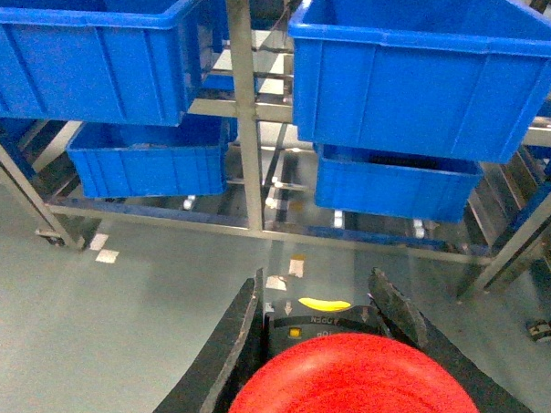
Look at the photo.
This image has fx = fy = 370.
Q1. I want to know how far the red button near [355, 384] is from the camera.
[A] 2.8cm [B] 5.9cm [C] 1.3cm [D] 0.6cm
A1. B

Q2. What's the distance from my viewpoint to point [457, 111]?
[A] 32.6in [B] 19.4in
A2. B

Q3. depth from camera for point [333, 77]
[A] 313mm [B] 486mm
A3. B

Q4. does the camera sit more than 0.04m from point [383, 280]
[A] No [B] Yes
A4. B

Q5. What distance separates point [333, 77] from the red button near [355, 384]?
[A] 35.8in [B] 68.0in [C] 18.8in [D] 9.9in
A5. C

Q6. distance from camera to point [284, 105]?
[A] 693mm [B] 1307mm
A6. A

